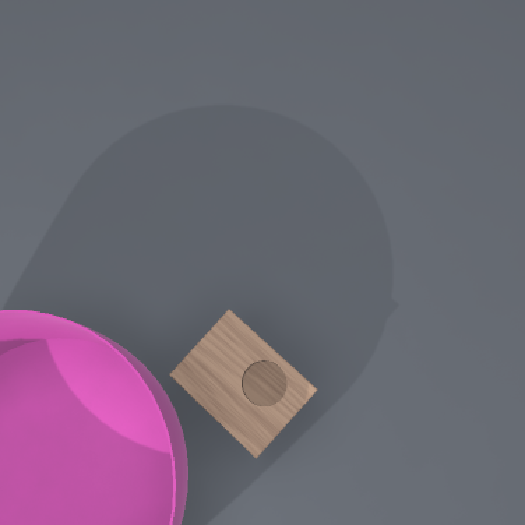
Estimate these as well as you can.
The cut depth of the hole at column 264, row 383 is 1 centimeter.
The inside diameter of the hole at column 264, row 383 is 3 centimeters.
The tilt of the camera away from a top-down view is 11°.
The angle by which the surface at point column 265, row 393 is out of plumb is 90°.
